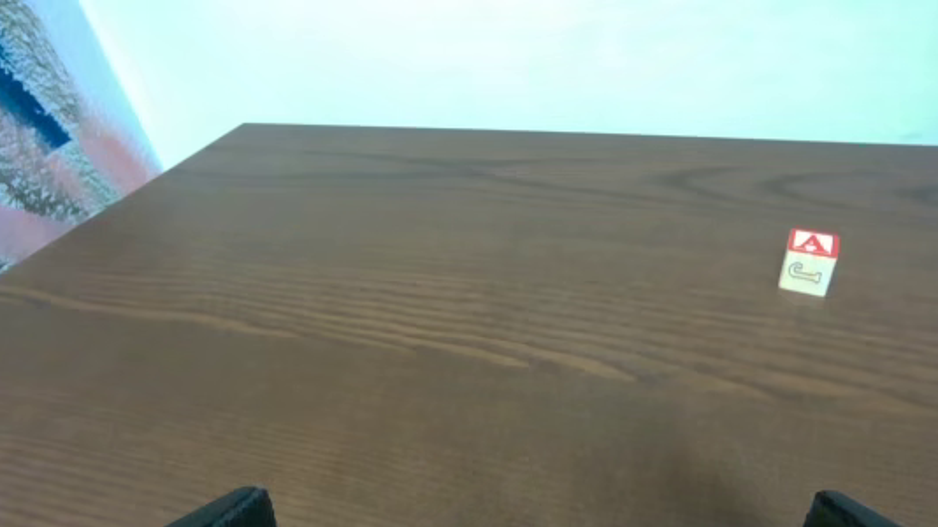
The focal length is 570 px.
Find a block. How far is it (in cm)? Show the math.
Location: (812, 246)
Edges: (803, 292), (817, 232)
Apparent size = √((817 - 803)² + (292 - 232)²) = 62 px
True size ≈ 4.0 cm
Distance from the camera = focal length × true size / apparent size = 570 × 4.0 / 62 = 36.8 cm
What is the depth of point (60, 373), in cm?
36.0
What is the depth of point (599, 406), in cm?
31.1
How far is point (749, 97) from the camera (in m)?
0.576
